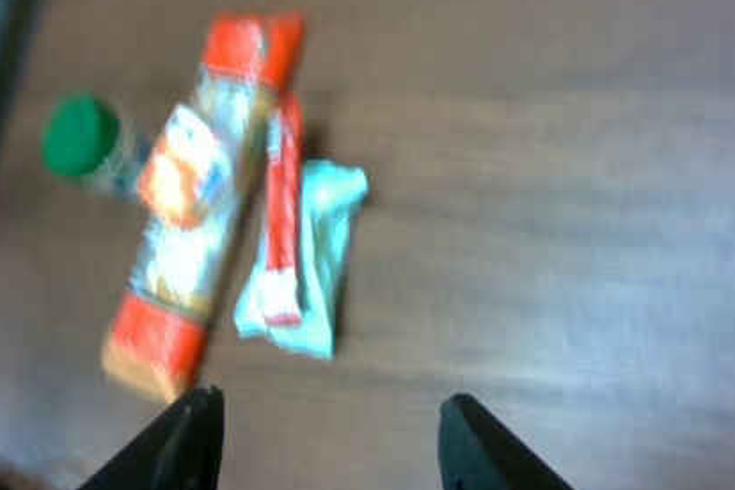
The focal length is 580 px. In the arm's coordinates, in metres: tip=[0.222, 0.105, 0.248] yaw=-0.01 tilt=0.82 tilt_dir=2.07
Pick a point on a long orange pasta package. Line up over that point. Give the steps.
Long orange pasta package: at (196, 181)
Going straight down, the gripper lands at: (550, 385)
Gap right in the image ≈ -0.219 m
Gap up in the image ≈ 0.135 m
Image right, in the arm's axes = (cos(yaw), sin(yaw)) = (cos(-0.01), sin(-0.01)) = (1.000, -0.010)
Image up, in the arm's axes = (-sin(yaw), cos(yaw)) = (0.010, 1.000)
Move = gap right × image right + gap up × image up = -0.219 × (1.000, -0.010) + 0.135 × (0.010, 1.000) = (-0.218, 0.137) m
New position = tip + move = (0.222, 0.105) + (-0.218, 0.137) = (0.004, 0.242) m
Length of the move = √((-0.218)² + 0.137²) = 0.257 m
Lined up already (within 0.02 m)? 0.257 ≥ 0.02, so no
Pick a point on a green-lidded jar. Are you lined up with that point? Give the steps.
Green-lidded jar: at (96, 148)
Going straight down, the gripper lands at: (550, 385)
Gap right in the image ≈ -0.300 m
Gap up in the image ≈ 0.166 m
Image right, in the arm's axes = (cos(yaw), sin(yaw)) = (cos(-0.01), sin(-0.01)) = (1.000, -0.010)
Image up, in the arm's axes = (-sin(yaw), cos(yaw)) = (0.010, 1.000)
Move = gap right × image right + gap up × image up = -0.300 × (1.000, -0.010) + 0.166 × (0.010, 1.000) = (-0.298, 0.169) m
New position = tip + move = (0.222, 0.105) + (-0.298, 0.169) = (-0.076, 0.274) m
Length of the move = √((-0.298)² + 0.169²) = 0.343 m
Lined up (within 0.02 m)? 0.343 ≥ 0.02, so no
